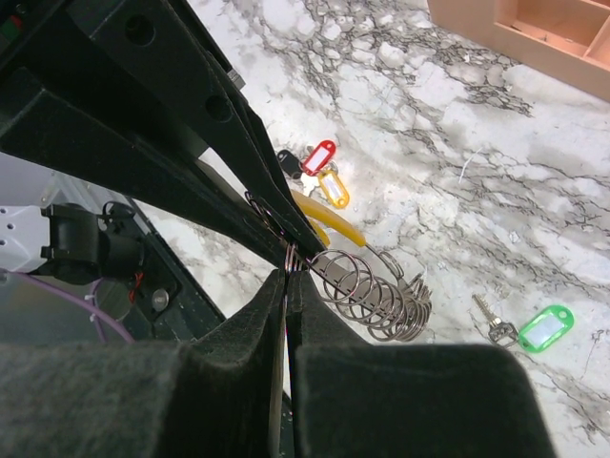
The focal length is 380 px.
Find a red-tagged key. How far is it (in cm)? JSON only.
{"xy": [319, 156], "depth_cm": 43.8}
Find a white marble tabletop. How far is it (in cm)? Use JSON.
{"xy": [477, 191], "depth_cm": 36.0}
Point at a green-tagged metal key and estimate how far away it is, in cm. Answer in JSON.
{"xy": [541, 328], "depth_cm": 31.6}
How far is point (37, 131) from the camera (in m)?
0.096
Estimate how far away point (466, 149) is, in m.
0.371
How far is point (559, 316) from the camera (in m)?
0.312
